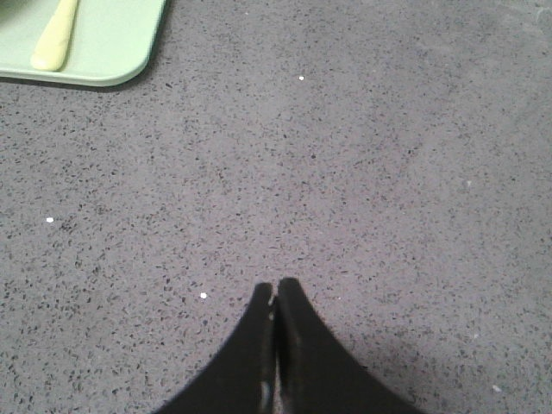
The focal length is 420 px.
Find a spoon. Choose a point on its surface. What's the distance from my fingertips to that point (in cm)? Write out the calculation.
Where the fingertips would meet: at (284, 313), depth ≈ 11.7 cm
Spoon: at (50, 51), depth ≈ 32.6 cm
Ahead = object depth - fingertip depth = 32.6 - 11.7 = 20.9 cm
Right of the fingertips ≈ -17.2 cm
Down from the fingertips ≈ -14.3 cm
Total distance = √(ahead² + right² + down²) = √(20.9² + (-17.2)² + (-14.3)²) = 30.6 cm
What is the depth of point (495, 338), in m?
0.247
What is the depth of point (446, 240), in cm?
27.8
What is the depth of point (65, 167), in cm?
28.0
